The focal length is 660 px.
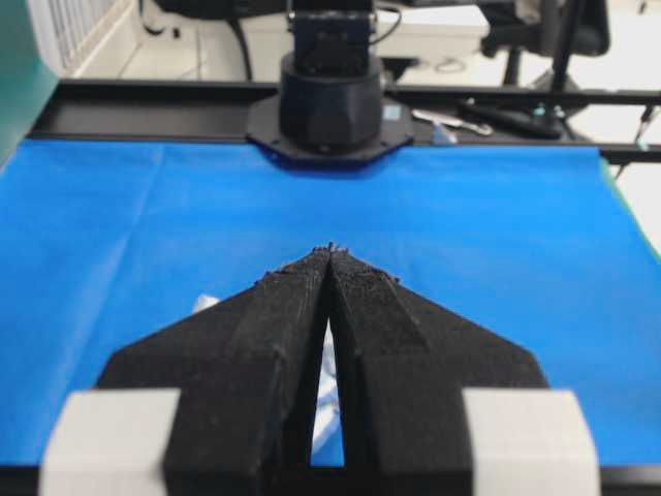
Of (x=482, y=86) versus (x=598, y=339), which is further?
(x=482, y=86)

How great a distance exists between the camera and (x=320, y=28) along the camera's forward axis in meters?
0.708

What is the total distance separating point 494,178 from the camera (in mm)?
736

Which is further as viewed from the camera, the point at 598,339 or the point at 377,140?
the point at 377,140

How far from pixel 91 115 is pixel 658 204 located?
2.335 ft

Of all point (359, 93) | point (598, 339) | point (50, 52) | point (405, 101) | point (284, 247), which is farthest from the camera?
point (50, 52)

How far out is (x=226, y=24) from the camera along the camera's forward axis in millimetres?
1459

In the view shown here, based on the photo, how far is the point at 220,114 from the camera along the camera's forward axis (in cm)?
88.1

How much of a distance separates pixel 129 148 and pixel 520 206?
0.451m

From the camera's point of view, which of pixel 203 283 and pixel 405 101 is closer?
pixel 203 283

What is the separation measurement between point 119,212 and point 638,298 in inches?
19.49

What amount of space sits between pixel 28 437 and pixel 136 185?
0.337 metres

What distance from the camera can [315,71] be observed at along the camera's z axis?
737mm

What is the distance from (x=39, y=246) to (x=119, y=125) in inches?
10.83

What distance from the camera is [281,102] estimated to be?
2.551ft

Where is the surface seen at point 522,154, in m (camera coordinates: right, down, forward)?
(0.242, -0.105, 0.781)

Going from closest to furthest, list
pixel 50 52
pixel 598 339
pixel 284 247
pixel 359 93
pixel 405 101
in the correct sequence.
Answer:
pixel 598 339 < pixel 284 247 < pixel 359 93 < pixel 405 101 < pixel 50 52

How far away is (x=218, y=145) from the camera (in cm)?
79.0

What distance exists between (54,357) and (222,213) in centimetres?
23.1

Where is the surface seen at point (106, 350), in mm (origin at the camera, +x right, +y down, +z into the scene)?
(-165, 84, 512)

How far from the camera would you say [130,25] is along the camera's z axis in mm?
3078

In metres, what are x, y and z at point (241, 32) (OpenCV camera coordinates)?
(-0.168, -0.456, 1.422)

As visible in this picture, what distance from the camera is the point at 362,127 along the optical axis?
76.5 cm
